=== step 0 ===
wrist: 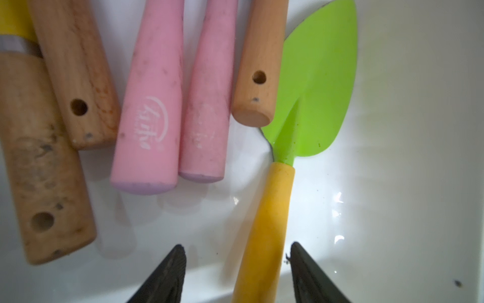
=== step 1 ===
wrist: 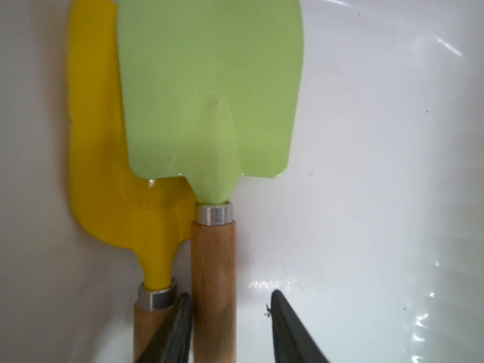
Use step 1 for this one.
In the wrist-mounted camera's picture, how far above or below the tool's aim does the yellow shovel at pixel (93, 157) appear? Moving 61 mm up aligns it.
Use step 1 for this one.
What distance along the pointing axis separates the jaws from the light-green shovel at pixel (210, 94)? Roughly 24 mm.
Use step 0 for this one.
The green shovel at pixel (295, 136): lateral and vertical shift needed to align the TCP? You'd go 41 mm to the right and 45 mm up.
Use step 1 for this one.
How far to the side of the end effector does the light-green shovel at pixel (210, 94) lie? I'd say 8 mm to the left.
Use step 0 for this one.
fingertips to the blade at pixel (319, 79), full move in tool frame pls 58 mm to the right, 79 mm up and 67 mm forward, relative to the hand.
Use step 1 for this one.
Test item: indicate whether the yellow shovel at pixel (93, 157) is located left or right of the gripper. Left, I think.
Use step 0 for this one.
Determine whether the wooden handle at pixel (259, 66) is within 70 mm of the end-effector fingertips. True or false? false
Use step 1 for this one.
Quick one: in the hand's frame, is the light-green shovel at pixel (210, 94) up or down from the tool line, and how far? Jog 82 mm up.
